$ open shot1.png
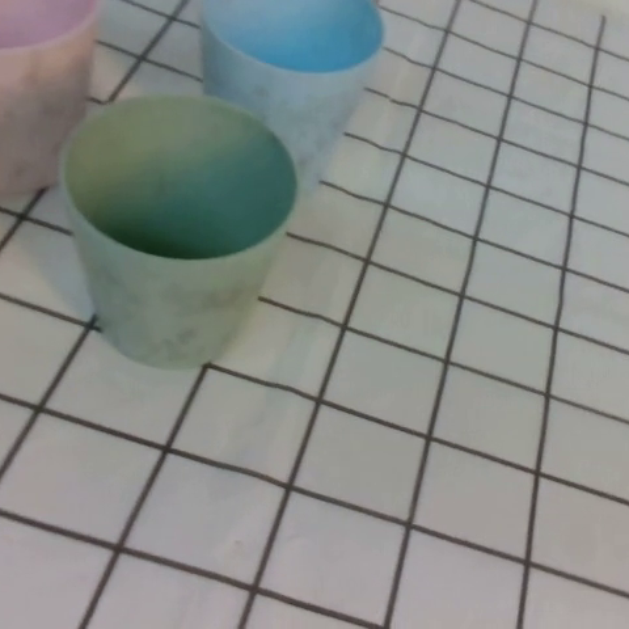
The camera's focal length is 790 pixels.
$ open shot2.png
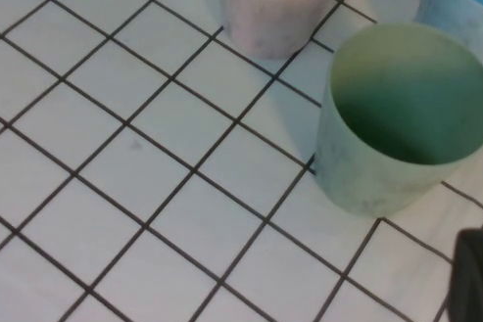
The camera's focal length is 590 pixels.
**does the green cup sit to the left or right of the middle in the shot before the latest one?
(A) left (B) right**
(A)

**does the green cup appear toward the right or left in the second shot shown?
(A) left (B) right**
(B)

